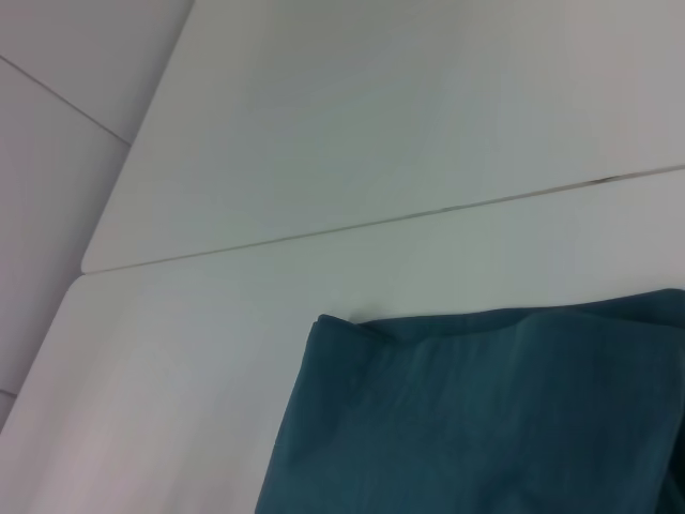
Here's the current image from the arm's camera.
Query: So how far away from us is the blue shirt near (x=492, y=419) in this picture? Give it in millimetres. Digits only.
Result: 343
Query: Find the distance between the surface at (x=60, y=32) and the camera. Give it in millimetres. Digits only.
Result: 869
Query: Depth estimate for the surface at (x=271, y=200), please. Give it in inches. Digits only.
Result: 24.6
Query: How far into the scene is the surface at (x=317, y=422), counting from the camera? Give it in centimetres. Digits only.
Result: 40.5
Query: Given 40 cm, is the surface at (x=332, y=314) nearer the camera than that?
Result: no
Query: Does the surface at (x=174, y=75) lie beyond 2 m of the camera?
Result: no
